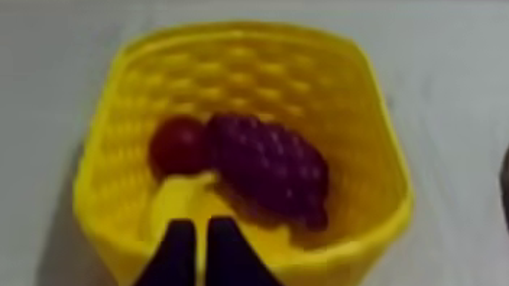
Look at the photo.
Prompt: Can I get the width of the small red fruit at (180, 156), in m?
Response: 0.041

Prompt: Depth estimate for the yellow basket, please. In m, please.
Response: 0.435

